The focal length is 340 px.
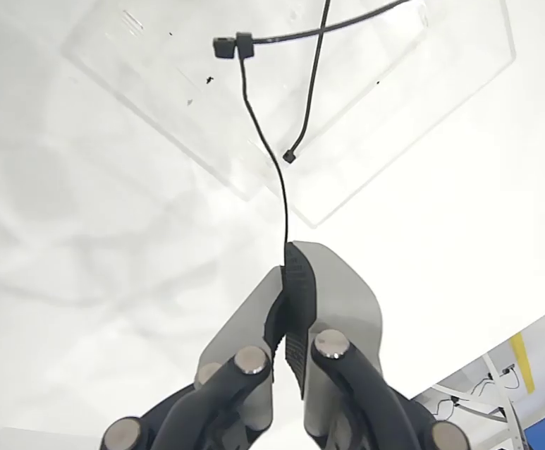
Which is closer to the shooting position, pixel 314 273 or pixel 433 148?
pixel 314 273

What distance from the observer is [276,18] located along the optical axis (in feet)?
0.44

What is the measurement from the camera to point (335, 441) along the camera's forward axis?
7.4 cm

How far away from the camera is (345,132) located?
173 mm

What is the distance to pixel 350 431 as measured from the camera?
2.62 inches

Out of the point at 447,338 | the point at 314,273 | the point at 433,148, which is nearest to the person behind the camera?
the point at 314,273

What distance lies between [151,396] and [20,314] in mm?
120

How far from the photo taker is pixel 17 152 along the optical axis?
0.14 m

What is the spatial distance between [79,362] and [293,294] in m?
0.18

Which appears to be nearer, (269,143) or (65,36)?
(65,36)

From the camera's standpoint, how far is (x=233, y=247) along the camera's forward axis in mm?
196

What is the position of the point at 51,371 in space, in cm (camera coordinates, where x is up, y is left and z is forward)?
(-9.1, 13.6, 20.9)

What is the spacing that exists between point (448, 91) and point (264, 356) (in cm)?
16.7

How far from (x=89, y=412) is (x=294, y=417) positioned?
21.1 centimetres

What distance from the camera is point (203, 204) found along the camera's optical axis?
173 millimetres

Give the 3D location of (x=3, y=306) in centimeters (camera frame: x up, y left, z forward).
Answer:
(-4.2, 13.6, 17.4)

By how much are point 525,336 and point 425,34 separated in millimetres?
2938

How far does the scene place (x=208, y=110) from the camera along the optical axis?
14.7cm

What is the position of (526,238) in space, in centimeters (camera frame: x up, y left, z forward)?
(-1.5, -22.9, 29.2)

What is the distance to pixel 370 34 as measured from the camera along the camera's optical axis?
147 millimetres

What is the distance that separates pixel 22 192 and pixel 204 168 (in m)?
0.07

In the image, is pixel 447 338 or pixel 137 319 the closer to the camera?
pixel 137 319

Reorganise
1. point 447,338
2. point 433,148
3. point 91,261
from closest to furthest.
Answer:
point 91,261 → point 433,148 → point 447,338
